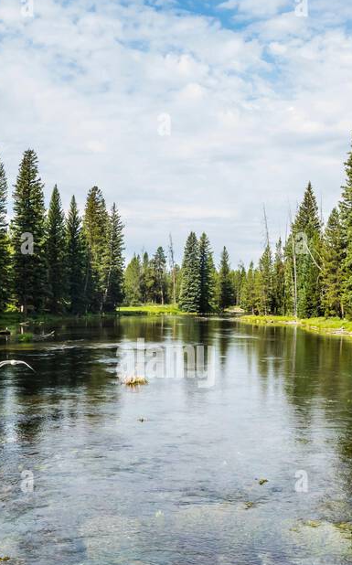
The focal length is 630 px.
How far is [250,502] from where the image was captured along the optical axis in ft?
40.6

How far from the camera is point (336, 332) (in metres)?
72.9

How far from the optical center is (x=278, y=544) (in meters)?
10.0

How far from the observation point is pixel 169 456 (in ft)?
53.6

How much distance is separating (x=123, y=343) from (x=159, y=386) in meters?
29.2

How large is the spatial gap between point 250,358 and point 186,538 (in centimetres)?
3585

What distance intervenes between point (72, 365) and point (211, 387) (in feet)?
38.8

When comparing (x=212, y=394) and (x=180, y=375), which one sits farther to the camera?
(x=180, y=375)

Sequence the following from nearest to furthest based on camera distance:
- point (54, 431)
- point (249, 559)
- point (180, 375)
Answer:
point (249, 559) → point (54, 431) → point (180, 375)

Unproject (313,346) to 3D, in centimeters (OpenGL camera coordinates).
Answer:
(1201, -584, -5502)

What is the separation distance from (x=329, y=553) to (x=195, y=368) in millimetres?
29529

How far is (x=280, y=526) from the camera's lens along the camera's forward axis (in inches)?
430

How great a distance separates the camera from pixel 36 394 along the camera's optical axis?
26.9 m

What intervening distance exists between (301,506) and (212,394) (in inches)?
638

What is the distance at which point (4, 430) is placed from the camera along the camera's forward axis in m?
19.4

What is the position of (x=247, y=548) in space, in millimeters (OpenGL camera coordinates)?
(1202, -4428, -9854)

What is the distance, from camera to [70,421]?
21.0 m

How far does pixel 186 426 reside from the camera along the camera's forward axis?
815 inches

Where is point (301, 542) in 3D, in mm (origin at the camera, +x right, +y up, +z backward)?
(2157, -4440, -10116)

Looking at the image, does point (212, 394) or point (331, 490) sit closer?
point (331, 490)

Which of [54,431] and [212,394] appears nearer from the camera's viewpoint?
[54,431]

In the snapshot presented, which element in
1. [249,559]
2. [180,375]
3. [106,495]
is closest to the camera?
[249,559]

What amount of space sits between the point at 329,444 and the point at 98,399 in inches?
448
